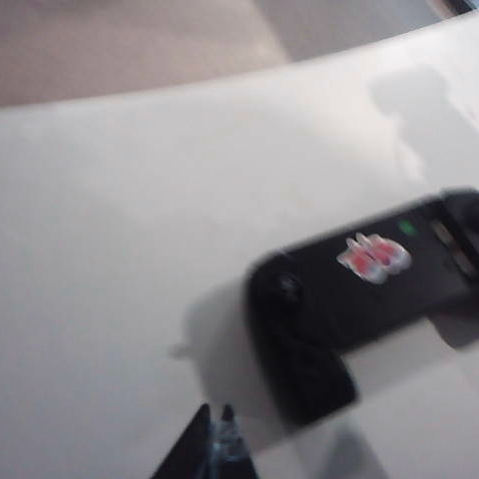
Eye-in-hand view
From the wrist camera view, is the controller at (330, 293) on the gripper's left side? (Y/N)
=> N
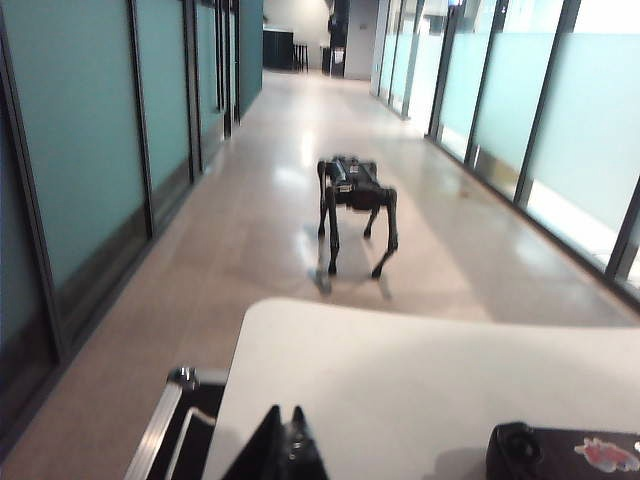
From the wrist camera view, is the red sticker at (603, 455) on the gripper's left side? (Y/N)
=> N
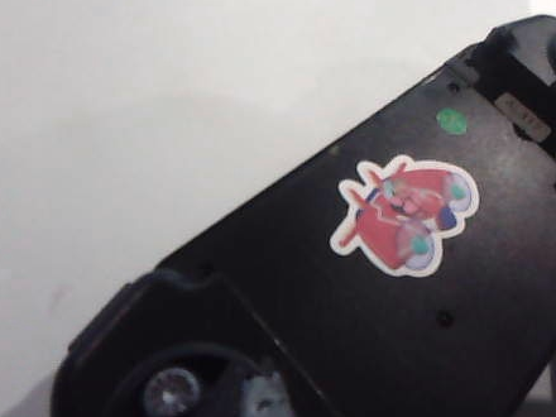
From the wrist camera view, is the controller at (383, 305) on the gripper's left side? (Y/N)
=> N
